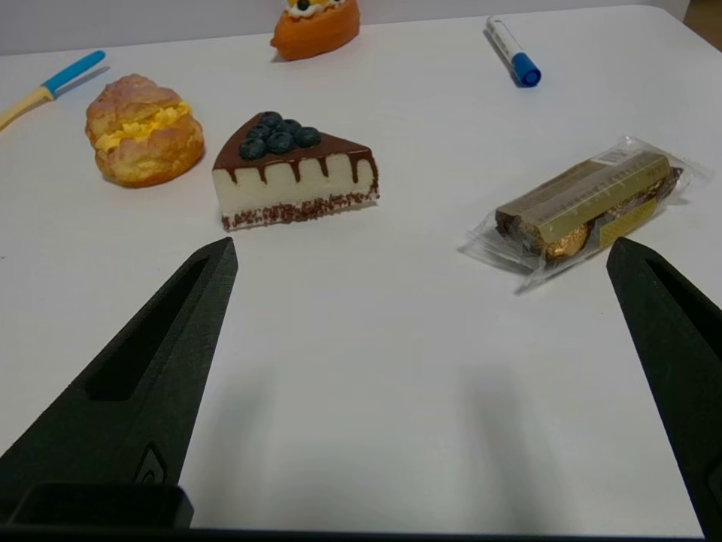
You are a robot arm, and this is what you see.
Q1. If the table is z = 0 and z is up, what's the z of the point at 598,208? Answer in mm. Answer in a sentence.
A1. Its height is 32 mm.

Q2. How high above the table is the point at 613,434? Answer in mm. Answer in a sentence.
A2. Its height is 0 mm.

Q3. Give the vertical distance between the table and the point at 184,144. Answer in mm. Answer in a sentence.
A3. It's 20 mm up.

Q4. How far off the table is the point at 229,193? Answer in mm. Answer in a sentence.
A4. Its height is 25 mm.

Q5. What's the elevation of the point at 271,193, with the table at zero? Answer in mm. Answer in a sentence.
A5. It's 21 mm up.

